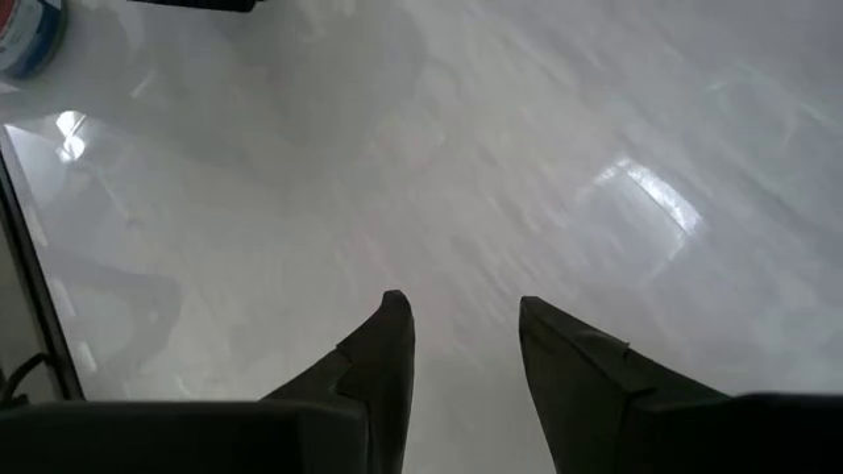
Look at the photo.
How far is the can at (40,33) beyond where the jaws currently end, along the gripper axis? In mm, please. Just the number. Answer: 253
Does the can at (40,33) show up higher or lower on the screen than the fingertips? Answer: higher
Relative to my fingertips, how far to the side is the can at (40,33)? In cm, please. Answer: left: 30.2
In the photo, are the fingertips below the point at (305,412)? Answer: no
